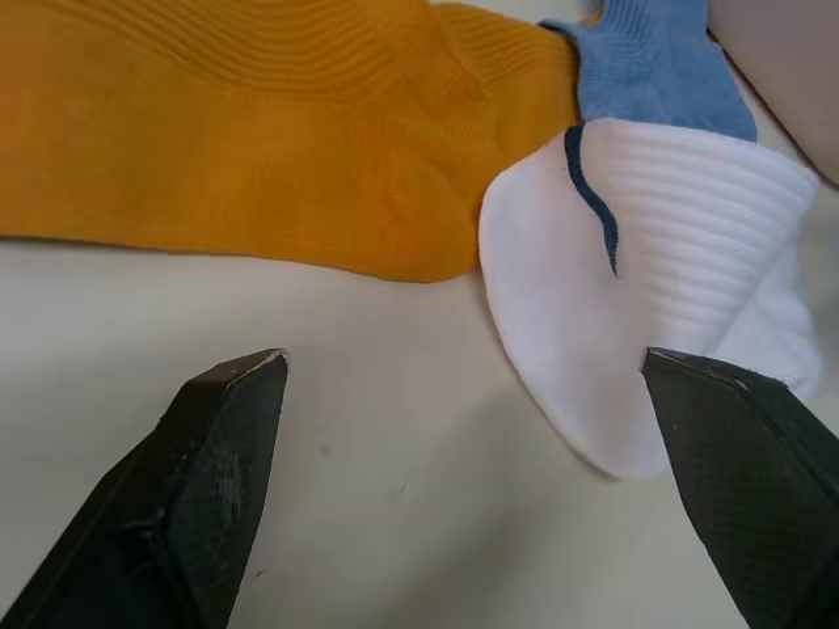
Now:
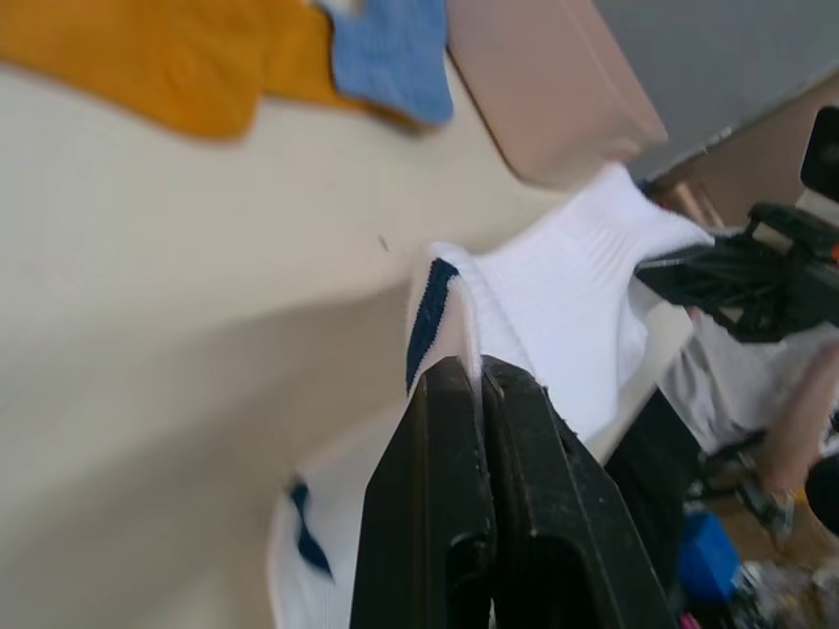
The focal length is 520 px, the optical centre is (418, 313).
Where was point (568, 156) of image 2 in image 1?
out of view
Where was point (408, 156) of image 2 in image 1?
hidden
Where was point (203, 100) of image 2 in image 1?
[435, 223]
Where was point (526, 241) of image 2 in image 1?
out of view
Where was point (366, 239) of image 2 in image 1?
hidden
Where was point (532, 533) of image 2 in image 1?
on the gripper
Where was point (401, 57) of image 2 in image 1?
[666, 65]
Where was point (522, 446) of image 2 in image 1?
on the gripper
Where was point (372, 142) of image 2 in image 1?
hidden
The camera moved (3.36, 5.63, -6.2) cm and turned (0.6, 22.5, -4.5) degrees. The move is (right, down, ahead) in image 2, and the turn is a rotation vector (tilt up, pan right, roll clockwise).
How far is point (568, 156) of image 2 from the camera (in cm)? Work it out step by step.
Same point in image 1: out of view, so can't triangulate
Depth ≈ 40.6 cm
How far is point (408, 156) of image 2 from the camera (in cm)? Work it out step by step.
Same point in image 1: hidden, so can't triangulate
Depth ≈ 31.3 cm
